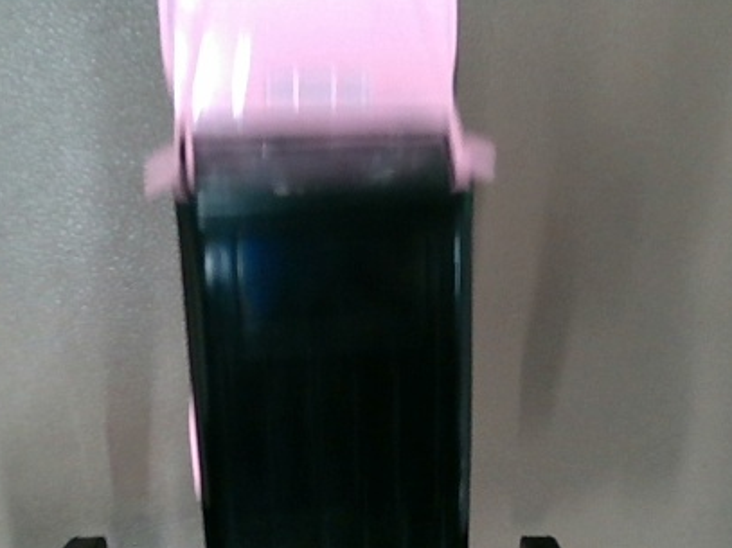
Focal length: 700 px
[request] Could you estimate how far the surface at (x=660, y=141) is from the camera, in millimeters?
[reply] Roughly 156 millimeters
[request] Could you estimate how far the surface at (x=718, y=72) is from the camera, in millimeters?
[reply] Roughly 154 millimeters
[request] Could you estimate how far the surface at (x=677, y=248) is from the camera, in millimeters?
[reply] Roughly 161 millimeters
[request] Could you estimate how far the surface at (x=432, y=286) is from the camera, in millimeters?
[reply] Roughly 117 millimeters
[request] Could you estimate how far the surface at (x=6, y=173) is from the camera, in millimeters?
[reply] Roughly 139 millimeters
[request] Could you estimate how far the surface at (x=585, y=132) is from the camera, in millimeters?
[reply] Roughly 153 millimeters
